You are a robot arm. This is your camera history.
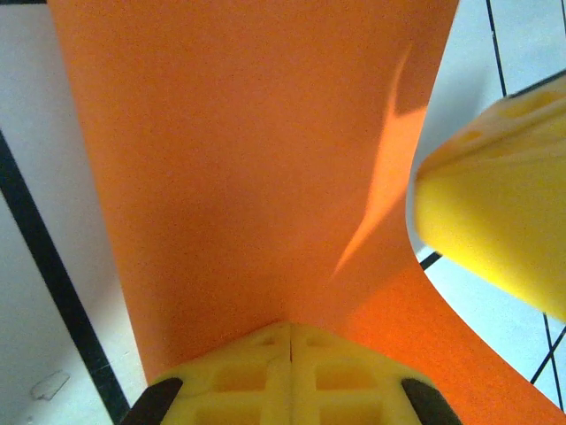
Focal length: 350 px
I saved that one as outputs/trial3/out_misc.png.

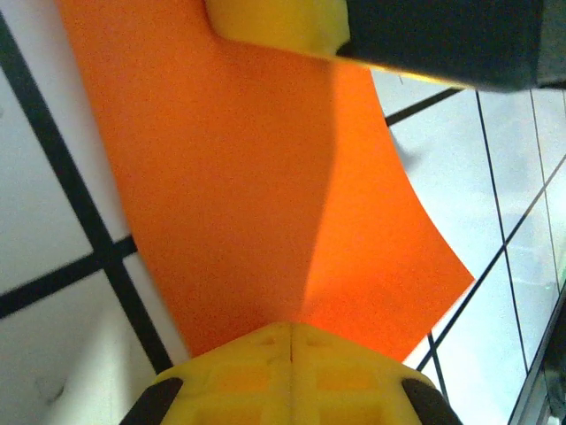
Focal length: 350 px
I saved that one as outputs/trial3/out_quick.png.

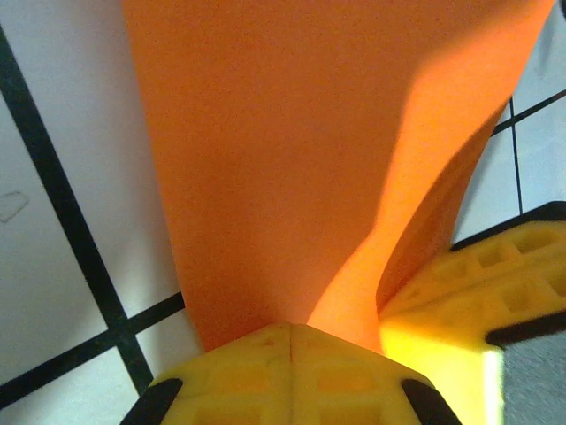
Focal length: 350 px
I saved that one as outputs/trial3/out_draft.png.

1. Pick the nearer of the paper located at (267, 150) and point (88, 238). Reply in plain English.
Weighing the paper located at (267, 150) against point (88, 238) for camera distance, the nearer is point (88, 238).
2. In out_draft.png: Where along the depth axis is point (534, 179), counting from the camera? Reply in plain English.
From where the picture was taken, point (534, 179) is about 20.2 centimeters away.
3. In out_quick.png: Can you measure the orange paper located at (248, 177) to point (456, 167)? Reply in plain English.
The orange paper located at (248, 177) and point (456, 167) sit about 12.4 centimeters from each other.
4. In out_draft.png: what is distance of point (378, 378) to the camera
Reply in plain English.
Measured from the camera, point (378, 378) is 6.5 centimeters away.
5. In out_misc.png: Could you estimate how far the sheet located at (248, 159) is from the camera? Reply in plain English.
The sheet located at (248, 159) is at a depth of 8.5 centimeters.
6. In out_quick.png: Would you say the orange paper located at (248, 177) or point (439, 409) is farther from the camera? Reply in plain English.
Between the orange paper located at (248, 177) and point (439, 409), the greater distance from the camera belongs to the orange paper located at (248, 177).
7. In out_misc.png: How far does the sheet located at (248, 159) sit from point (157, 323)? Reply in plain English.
The distance of point (157, 323) from the sheet located at (248, 159) is about 4.2 centimeters.
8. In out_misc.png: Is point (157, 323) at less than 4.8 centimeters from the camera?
no
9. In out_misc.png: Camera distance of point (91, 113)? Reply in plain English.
The camera's distance to point (91, 113) comes out to 6.7 centimeters.
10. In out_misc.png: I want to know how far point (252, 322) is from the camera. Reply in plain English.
The estimated depth of point (252, 322) from the camera is 8.8 centimeters.
